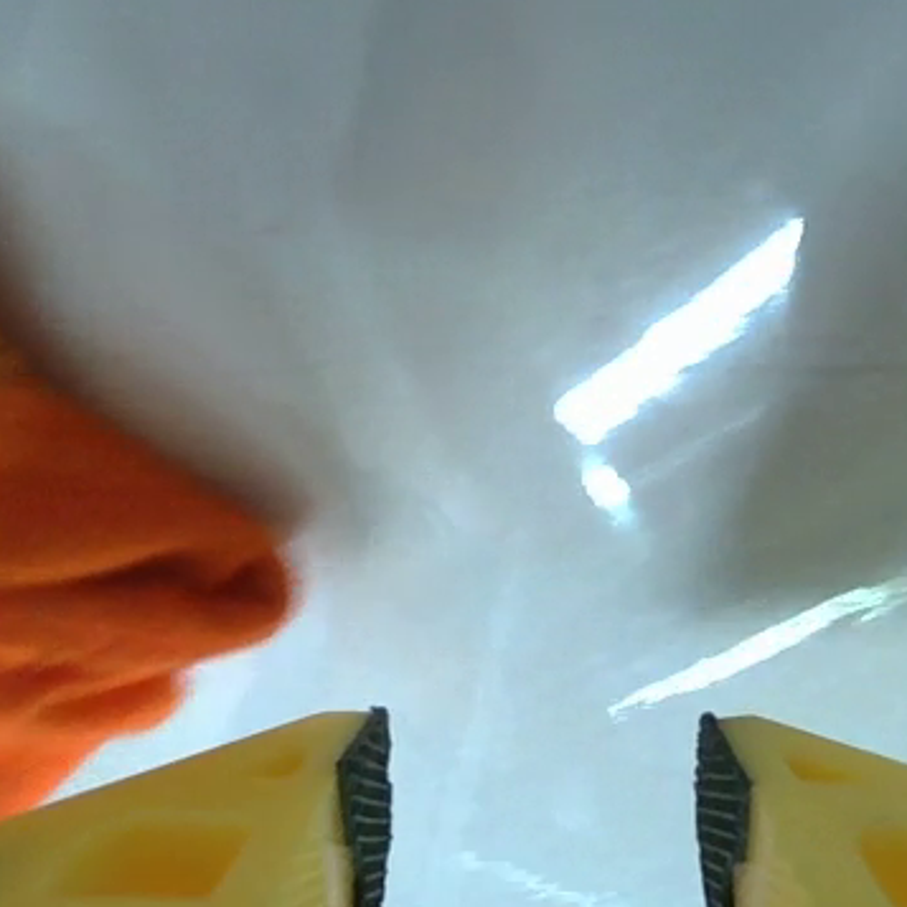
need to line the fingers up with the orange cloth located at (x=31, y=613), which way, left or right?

For the orange cloth located at (x=31, y=613), it's left.

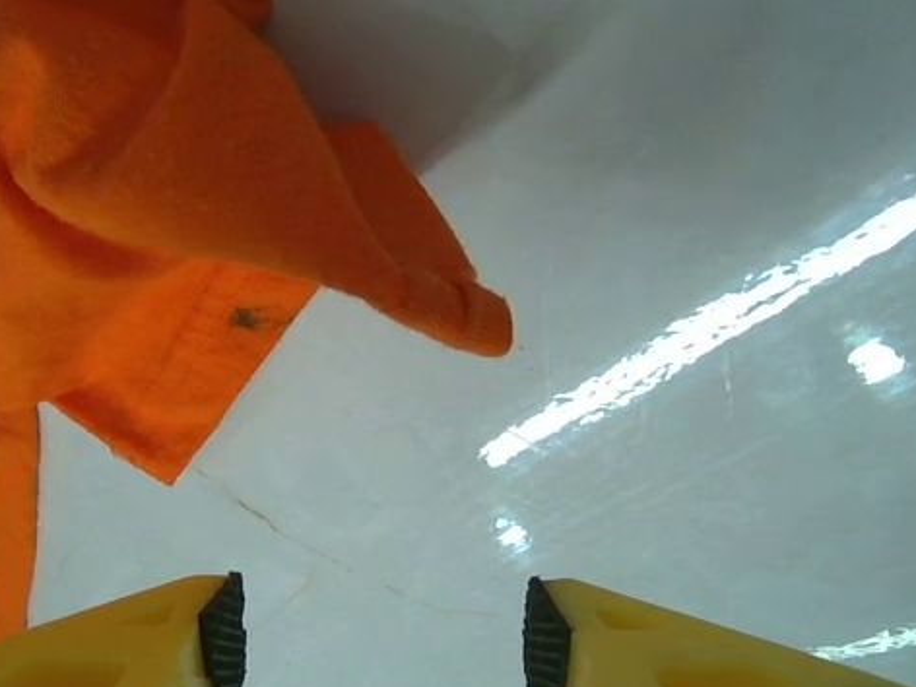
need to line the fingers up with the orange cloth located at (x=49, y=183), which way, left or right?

For the orange cloth located at (x=49, y=183), it's left.

